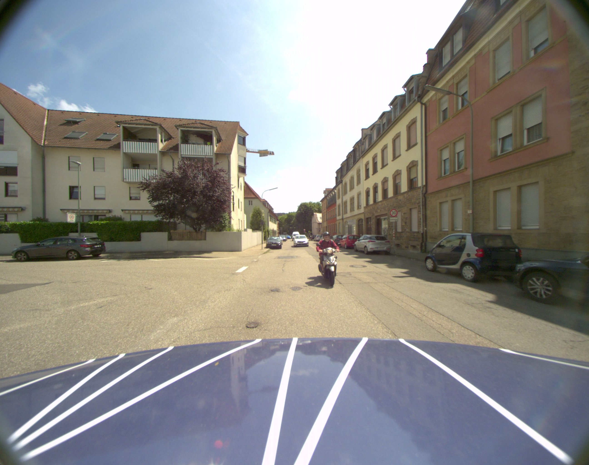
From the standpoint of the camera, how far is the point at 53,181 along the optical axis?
1893 cm

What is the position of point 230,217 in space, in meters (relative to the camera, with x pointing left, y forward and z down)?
(5.98, 18.84, -1.60)

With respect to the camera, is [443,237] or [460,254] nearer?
[460,254]

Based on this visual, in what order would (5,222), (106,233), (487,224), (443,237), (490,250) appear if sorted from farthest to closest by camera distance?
(5,222), (106,233), (443,237), (487,224), (490,250)

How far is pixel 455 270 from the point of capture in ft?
22.8

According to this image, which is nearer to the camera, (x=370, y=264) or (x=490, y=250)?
(x=490, y=250)

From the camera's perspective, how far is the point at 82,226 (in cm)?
1623

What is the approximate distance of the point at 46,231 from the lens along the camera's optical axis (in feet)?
50.8

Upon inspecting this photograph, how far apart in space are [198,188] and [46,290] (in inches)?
526

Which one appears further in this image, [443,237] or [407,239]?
[407,239]

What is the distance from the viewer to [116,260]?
13.4 meters

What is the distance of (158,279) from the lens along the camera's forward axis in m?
7.63

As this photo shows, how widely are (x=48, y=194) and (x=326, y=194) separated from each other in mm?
48459

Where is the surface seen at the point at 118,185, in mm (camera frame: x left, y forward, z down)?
(16809, 19659, -4660)

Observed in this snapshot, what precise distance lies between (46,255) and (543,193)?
25009mm

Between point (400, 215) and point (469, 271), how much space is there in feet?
42.6

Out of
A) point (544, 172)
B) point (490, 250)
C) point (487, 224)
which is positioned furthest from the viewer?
point (487, 224)

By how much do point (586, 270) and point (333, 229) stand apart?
141ft

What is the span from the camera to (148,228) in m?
16.5

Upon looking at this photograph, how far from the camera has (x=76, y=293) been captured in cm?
593

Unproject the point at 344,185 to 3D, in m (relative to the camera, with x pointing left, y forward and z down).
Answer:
(-8.62, 36.41, -8.67)

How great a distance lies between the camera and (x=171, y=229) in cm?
1929

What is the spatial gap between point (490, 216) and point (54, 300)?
16.5 m
